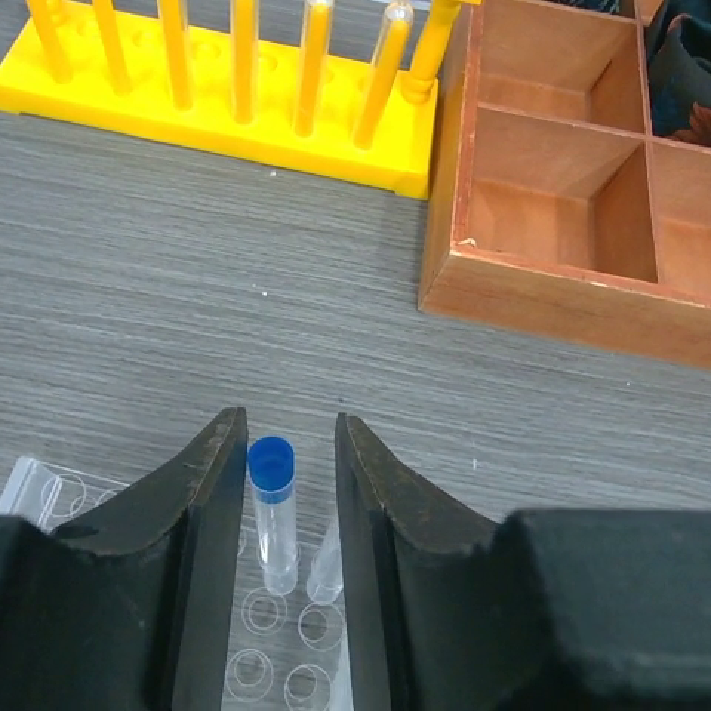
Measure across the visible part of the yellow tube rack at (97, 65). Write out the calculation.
Physical span ~ 22.6 cm
Edges: (23, 29), (436, 99)
Span in the image = sqrt((436 - 23)**2 + (99 - 29)**2) = 419 px
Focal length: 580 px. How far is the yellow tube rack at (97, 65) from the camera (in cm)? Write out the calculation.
Depth = focal length * physical span / span in the image = 580 * 22.6 / 419 = 31.3 cm
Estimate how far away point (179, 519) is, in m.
0.079
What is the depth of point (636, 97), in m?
0.283
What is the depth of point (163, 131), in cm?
29.9
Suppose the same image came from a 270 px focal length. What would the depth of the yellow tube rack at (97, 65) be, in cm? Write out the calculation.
Depth = focal length * physical span / span in the image = 270 * 22.6 / 419 = 14.6 cm
